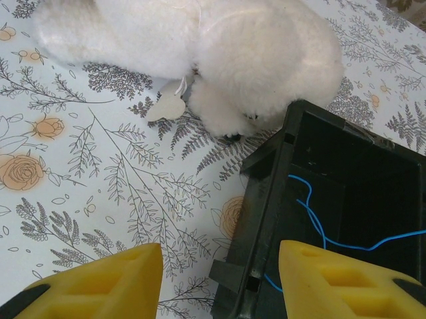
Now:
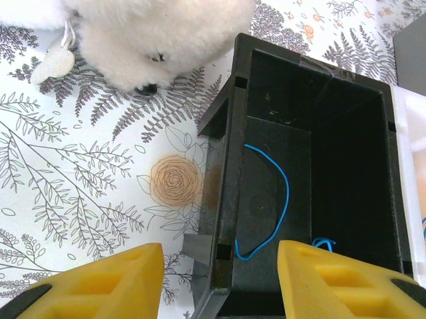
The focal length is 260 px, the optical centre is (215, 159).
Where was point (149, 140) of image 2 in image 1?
[225, 179]
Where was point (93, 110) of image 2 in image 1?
[185, 146]
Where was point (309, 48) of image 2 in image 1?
[374, 116]
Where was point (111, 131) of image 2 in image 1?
[196, 166]
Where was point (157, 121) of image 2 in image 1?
[234, 164]
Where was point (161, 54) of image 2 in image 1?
[257, 115]
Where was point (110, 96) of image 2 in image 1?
[199, 137]
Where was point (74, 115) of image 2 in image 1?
[169, 148]
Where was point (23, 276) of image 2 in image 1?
hidden
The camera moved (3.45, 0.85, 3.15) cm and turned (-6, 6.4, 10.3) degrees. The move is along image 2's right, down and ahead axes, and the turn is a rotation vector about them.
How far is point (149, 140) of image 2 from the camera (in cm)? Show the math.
Match in image 1: (225, 179)
Lens distortion: small
Corrected for the turn = (225, 179) rotated by (6, -6.4, -10.3) degrees = (197, 152)
Parallax in x = 197 - 149 = 48 px
Pixels from centre = 197 - 215 = -18 px
Depth = (focal length * move right - pixels from centre * move ahead) / parallax = (260 * 3.45 - (-18) * 3.15) / 48 = (897 - (-56.7)) / 48 = 953.7 / 48 = 19.9 cm
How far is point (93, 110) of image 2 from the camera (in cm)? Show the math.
Match in image 1: (185, 146)
Lens distortion: small
Corrected for the turn = (185, 146) rotated by (6, -6.4, -10.3) degrees = (150, 126)
Parallax in x = 150 - 93 = 57 px
Pixels from centre = 150 - 215 = -65 px
Depth = (focal length * move right - pixels from centre * move ahead) / parallax = (260 * 3.45 - (-65) * 3.15) / 57 = (897 - (-204.75)) / 57 = 1101.75 / 57 = 19.3 cm
